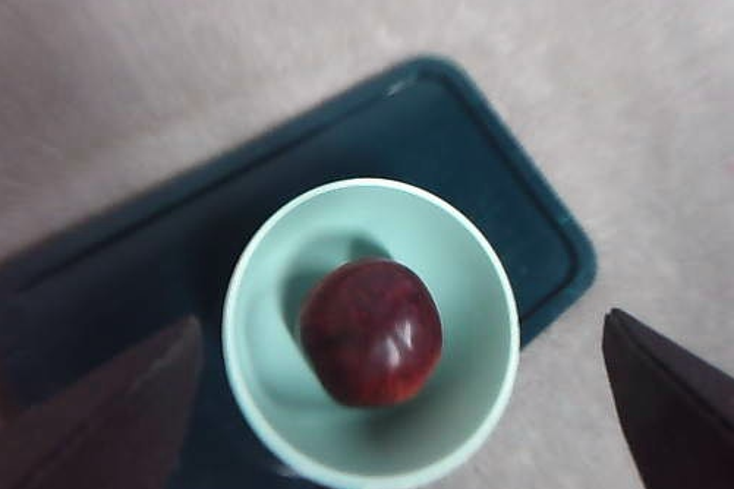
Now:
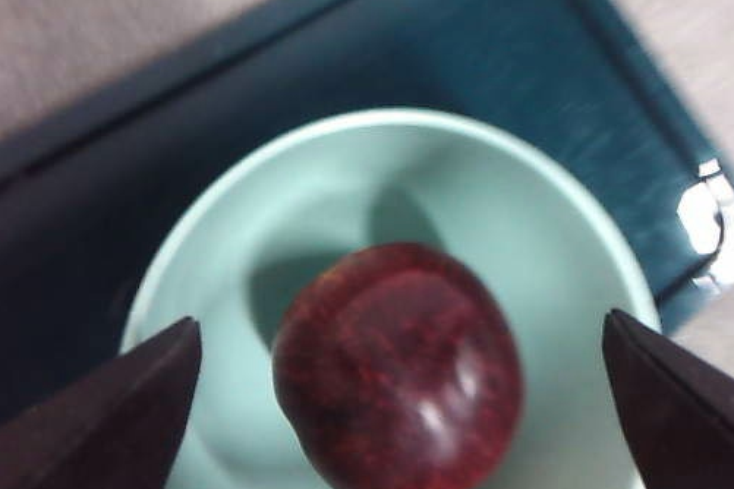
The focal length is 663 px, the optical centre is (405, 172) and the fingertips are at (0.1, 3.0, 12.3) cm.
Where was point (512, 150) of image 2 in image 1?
[435, 201]
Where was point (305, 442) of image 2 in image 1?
[316, 369]
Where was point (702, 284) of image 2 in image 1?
[561, 301]
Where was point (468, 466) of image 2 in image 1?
[410, 374]
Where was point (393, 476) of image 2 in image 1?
[369, 376]
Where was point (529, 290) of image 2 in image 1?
[447, 289]
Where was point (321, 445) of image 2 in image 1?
[326, 365]
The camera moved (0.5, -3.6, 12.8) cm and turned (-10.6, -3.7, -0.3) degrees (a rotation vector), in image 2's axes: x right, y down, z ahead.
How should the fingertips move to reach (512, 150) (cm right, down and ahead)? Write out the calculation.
Same point in image 1: (435, 201)
Lens distortion: small
With the camera's turn undone = (435, 201) rotated by (10.6, 3.7, 0.3) degrees = (479, 78)
Disparity in y = 78 - 150 = -72 px
Pixels from centre = 78 - 172 = -94 px
Depth = (focal length · move down - pixels from centre · move ahead) / disparity = (663 · (-3.6) - (-94) · 12.8) / (-72) = (-2386.8 - (-1203.2)) / (-72) = -1183.6 / (-72) = 16.4 cm
Right of the camera = (x - centre x) · depth / focal length = (512 - 405) · 16.4 / 663 = 2.6 cm
Down from the camera = (y - centre y) · depth / focal length = (150 - 172) · 16.4 / 663 = -0.5 cm
From the fingertips = (right, down, depth) - fingertips = (2.6, -0.5, 16.4) - (0.1, 3.0, 12.3) = (2.5, -3.5, 4.1) cm
Between the fingers? no
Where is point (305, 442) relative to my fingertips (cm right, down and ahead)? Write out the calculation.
Same point in image 1: (316, 369)
Lens distortion: small
With the camera's turn undone = (316, 369) rotated by (10.6, 3.7, 0.3) degrees = (361, 240)
Disparity in y = 240 - 442 = -202 px
Pixels from centre = 240 - 172 = 68 px
Depth = (focal length · move down - pixels from centre · move ahead) / disparity = (663 · (-3.6) - 68 · 12.8) / (-202) = (-2386.8 - 870.4) / (-202) = -3257.2 / (-202) = 16.1 cm
Right of the camera = (x - centre x) · depth / focal length = (305 - 405) · 16.1 / 663 = -2.4 cm
Down from the camera = (y - centre y) · depth / focal length = (442 - 172) · 16.1 / 663 = 6.6 cm
From the fingertips = (right, down, depth) - fingertips = (-2.4, 6.6, 16.1) - (0.1, 3.0, 12.3) = (-2.5, 3.6, 3.8) cm
Between the fingers? no
